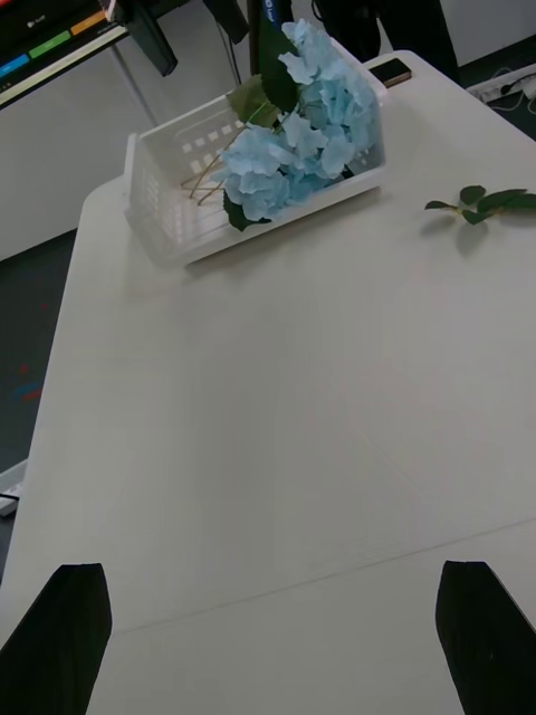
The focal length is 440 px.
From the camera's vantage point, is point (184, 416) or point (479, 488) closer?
point (479, 488)

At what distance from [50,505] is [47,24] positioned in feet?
6.76

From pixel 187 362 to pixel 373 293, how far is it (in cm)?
23.4

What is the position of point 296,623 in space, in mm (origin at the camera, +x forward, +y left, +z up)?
(327, -26, -199)

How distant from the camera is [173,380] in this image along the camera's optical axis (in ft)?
1.72

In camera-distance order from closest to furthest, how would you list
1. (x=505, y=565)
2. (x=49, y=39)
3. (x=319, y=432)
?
(x=505, y=565), (x=319, y=432), (x=49, y=39)

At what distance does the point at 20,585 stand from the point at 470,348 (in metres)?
0.49

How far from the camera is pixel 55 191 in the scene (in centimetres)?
239.0

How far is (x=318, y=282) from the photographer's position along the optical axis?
540 mm

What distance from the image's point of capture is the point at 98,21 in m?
1.76

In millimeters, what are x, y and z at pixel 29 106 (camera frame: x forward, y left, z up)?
(2057, 1103, 1197)

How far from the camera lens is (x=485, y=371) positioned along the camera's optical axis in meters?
0.40

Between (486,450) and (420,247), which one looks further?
(420,247)

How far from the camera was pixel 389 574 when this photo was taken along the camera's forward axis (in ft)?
1.07

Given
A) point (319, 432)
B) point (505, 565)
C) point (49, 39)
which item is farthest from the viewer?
point (49, 39)

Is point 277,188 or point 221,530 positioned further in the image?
point 277,188

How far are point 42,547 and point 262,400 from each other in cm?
27.2

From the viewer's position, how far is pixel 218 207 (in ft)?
2.33

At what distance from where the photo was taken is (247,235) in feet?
1.99

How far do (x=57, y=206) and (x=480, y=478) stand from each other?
2675 mm

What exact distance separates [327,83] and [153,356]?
41.2 centimetres

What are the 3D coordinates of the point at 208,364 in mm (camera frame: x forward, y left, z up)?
(521, 64, -7)

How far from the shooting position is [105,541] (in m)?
0.43
